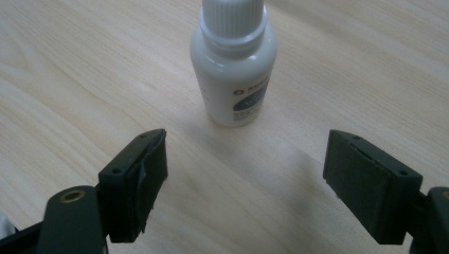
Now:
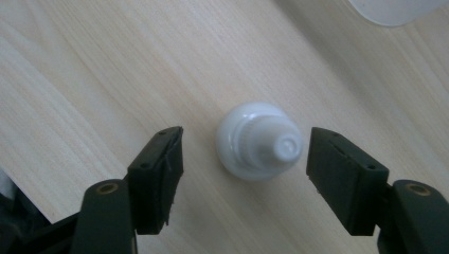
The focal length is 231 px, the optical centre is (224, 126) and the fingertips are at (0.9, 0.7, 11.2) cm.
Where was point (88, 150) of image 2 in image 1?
[75, 153]
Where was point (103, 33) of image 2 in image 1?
[82, 46]
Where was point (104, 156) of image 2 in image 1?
[93, 155]
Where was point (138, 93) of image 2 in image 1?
[120, 87]
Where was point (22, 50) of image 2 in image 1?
[9, 78]
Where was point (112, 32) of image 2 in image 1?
[91, 43]
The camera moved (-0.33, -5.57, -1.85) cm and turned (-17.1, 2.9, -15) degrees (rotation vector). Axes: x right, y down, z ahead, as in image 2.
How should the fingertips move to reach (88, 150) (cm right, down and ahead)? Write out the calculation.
Same point in image 1: (75, 153)
Lens distortion: small
Without the rotation = (75, 153) rotated by (17.1, -2.9, 15) degrees = (59, 39)
Shift in y = 39 - 150 = -111 px
Pixels from centre = 39 - 126 = -87 px
Depth = (focal length · move down - pixels from centre · move ahead) / shift = (231 · (-5.57) - (-87) · (-1.85)) / (-111) = (-1286.67 - 160.95) / (-111) = -1447.62 / (-111) = 13.0 cm
Right of the camera = (x - centre x) · depth / focal length = (88 - 224) · 13.0 / 231 = -7.7 cm
Down from the camera = (y - centre y) · depth / focal length = (150 - 126) · 13.0 / 231 = 1.4 cm
From the fingertips = (right, down, depth) - fingertips = (-7.7, 1.4, 13.0) - (0.9, 0.7, 11.2) = (-8.6, 0.7, 1.8) cm
Would the fingertips close on that exact spot? no
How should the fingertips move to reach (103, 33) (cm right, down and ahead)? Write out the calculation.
Same point in image 1: (82, 46)
Lens distortion: small
Without the rotation = (82, 46) rotated by (17.1, -2.9, 15) degrees = (76, -95)
Shift in y = -95 - 33 = -128 px
Pixels from centre = -95 - 126 = -221 px
Depth = (focal length · move down - pixels from centre · move ahead) / shift = (231 · (-5.57) - (-221) · (-1.85)) / (-128) = (-1286.67 - 408.85) / (-128) = -1695.52 / (-128) = 13.2 cm
Right of the camera = (x - centre x) · depth / focal length = (103 - 224) · 13.2 / 231 = -6.9 cm
Down from the camera = (y - centre y) · depth / focal length = (33 - 126) · 13.2 / 231 = -5.3 cm
From the fingertips = (right, down, depth) - fingertips = (-6.9, -5.3, 13.2) - (0.9, 0.7, 11.2) = (-7.8, -6.0, 2.0) cm
Would the fingertips close on that exact spot? no
